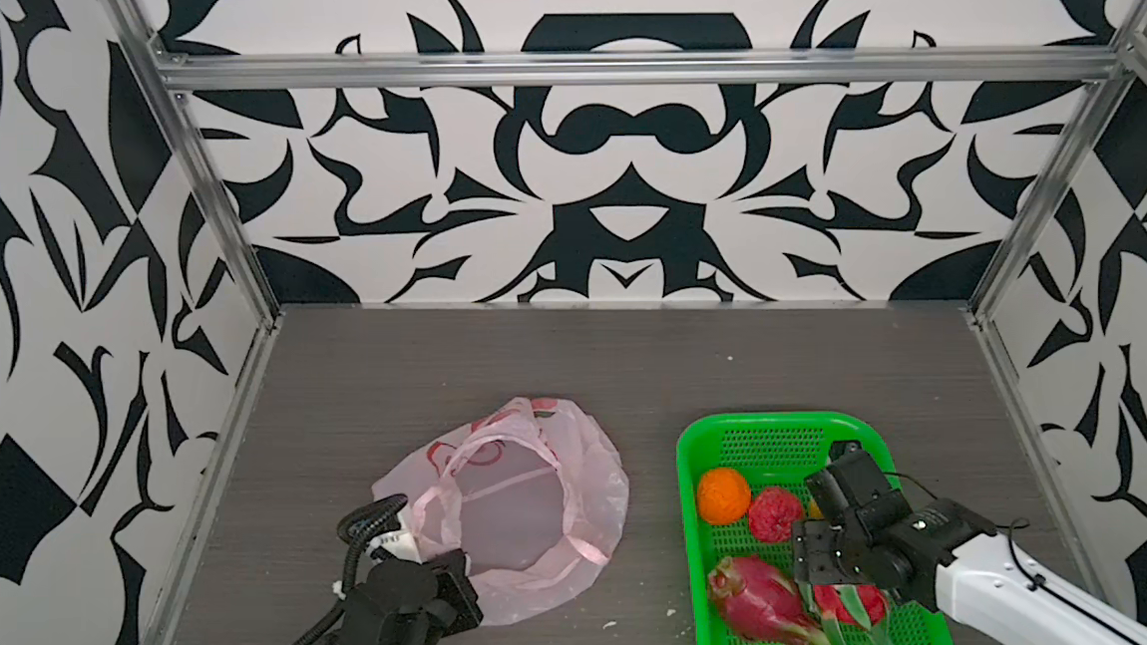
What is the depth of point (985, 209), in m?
1.161
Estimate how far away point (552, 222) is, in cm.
116.7
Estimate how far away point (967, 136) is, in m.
1.062
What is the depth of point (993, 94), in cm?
101.3
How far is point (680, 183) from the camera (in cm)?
112.0
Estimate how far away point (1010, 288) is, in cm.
121.8
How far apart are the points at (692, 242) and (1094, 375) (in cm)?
58.7
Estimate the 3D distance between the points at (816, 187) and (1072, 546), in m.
0.610
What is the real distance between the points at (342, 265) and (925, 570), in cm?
98.7
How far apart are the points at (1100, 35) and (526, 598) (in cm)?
99.8
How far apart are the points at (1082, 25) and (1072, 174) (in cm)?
20.4
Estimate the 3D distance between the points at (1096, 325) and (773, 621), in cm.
61.7
